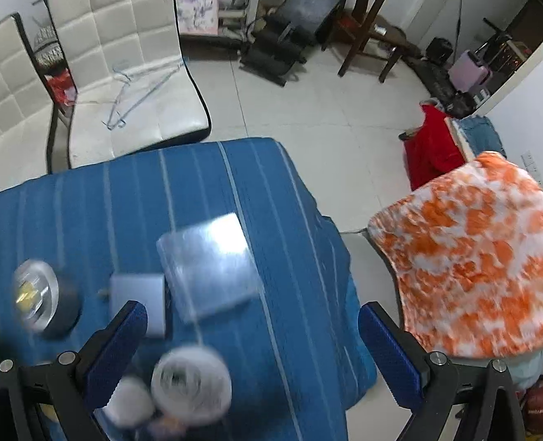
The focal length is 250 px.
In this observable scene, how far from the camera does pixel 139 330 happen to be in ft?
0.321

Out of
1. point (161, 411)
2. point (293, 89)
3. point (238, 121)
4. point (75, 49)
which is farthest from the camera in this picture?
point (293, 89)

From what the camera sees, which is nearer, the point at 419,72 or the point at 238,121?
the point at 238,121

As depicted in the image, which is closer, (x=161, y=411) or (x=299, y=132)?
(x=161, y=411)

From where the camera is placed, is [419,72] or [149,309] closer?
[149,309]

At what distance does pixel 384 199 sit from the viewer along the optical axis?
1.201 metres

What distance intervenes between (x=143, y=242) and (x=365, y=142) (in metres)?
1.342

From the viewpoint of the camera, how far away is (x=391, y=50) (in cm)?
174.5

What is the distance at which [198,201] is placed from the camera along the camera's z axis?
0.247 meters

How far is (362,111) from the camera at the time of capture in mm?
1394

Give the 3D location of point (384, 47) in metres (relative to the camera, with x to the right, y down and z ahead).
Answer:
(1.080, -1.610, 1.789)

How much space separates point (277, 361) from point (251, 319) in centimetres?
5.0

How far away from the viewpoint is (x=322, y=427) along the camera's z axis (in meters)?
0.197

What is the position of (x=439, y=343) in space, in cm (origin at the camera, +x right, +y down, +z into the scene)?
(37.3, 26.1, 41.7)

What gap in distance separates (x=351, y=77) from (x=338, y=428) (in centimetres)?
184.3

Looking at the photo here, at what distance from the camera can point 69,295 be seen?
174 mm

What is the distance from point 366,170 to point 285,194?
1.103 metres

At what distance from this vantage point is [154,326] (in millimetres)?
179

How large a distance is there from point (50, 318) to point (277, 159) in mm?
284

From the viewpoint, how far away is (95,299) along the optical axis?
0.195 meters

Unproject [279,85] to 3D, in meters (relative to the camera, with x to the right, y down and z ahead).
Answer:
(0.060, -0.778, 1.321)

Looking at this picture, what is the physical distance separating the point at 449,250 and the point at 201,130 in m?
0.660

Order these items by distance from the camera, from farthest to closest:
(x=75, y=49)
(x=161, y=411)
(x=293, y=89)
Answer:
(x=293, y=89), (x=75, y=49), (x=161, y=411)
